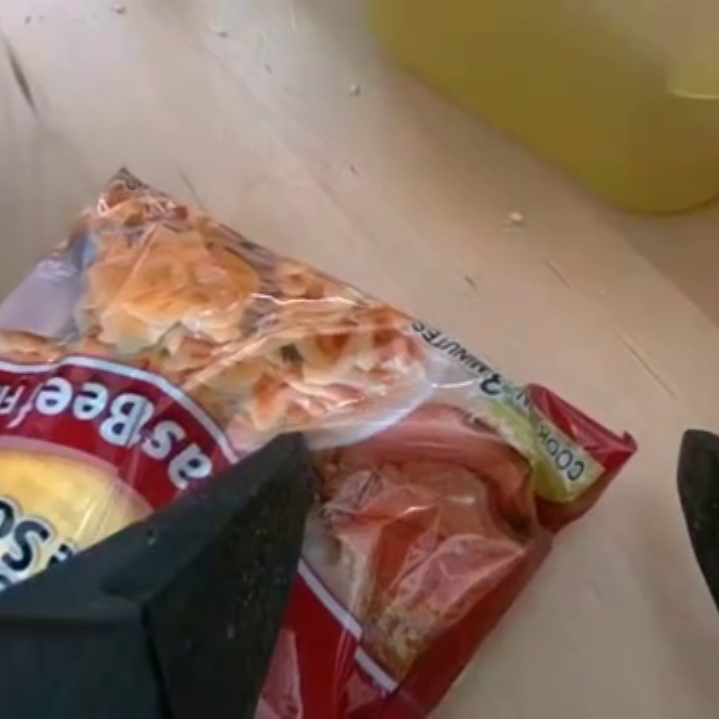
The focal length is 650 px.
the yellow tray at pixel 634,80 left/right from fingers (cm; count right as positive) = 2.9
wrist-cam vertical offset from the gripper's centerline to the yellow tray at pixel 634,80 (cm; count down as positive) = -6.2
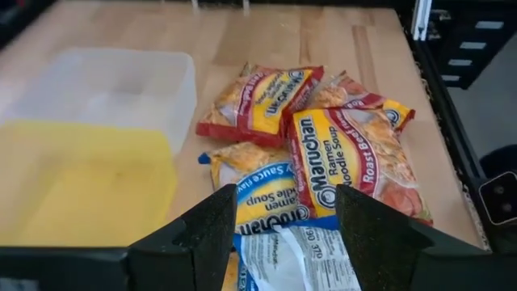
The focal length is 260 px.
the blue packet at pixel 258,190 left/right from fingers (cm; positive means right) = -1.3
